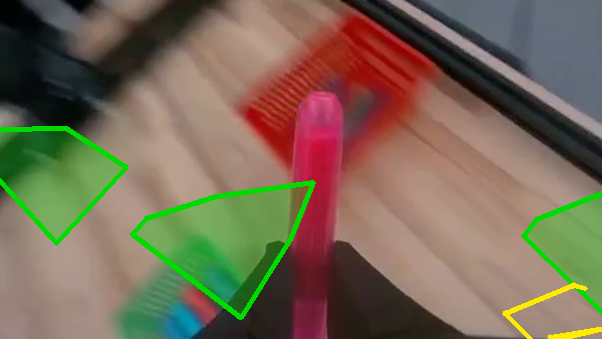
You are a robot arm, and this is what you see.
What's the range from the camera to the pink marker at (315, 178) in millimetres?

Roughly 95 mm

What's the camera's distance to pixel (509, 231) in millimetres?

Roughly 348 mm

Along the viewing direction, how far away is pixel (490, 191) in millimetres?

Roughly 365 mm

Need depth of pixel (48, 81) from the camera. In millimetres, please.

Roughly 503 mm

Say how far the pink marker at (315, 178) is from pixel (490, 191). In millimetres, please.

Roughly 312 mm

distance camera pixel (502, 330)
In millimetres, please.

Roughly 319 mm

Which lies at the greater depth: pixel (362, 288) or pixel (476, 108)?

Pixel (476, 108)

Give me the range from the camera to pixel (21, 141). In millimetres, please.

Roughly 546 mm

